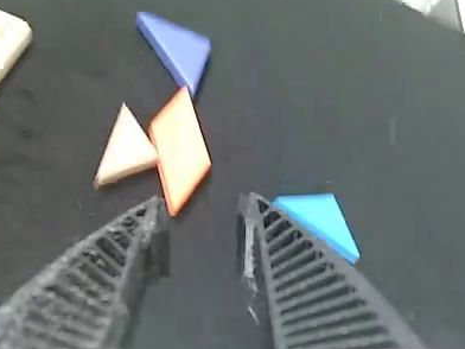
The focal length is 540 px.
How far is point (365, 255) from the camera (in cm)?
28.3
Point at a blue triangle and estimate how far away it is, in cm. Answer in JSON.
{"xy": [182, 49], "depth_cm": 32.4}
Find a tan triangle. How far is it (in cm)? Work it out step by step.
Position in the image: (129, 152)
Edge pixels: (106, 144), (154, 162)
Span in pixels = √((154 − 106)² + (162 − 144)²) = 51 px
Physical span ≈ 2.5 cm
Distance from the camera = focal length × physical span ÷ span in pixels = 540 × 2.5 ÷ 51 = 26.5 cm
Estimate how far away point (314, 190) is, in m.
0.297
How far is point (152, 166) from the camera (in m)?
0.270
